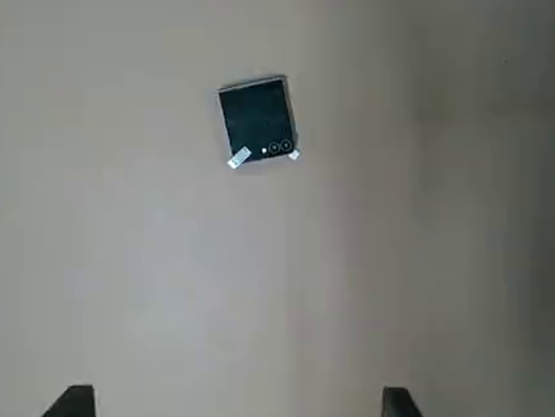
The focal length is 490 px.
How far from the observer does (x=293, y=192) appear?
0.564 meters

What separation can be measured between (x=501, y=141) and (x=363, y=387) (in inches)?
13.14

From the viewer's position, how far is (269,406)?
599 millimetres

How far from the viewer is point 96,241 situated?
0.569 metres

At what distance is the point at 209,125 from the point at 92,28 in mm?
163

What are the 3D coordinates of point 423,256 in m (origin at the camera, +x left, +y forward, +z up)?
(-0.172, 0.576, -0.057)

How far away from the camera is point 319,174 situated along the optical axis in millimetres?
562

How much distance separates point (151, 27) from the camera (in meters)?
0.538

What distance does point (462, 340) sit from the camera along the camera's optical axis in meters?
0.591

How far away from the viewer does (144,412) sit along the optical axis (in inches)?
23.58

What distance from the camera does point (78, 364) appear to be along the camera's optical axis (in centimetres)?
58.9

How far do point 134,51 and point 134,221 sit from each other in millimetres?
189

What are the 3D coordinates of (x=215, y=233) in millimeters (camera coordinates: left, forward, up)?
(72, 569, -30)

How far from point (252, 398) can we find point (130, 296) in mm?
197

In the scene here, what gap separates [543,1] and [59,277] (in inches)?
24.67

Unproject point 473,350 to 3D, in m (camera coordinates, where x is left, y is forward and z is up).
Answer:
(-0.241, 0.593, -0.175)

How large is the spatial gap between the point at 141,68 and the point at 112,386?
38.3cm

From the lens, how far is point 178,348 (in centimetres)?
58.7
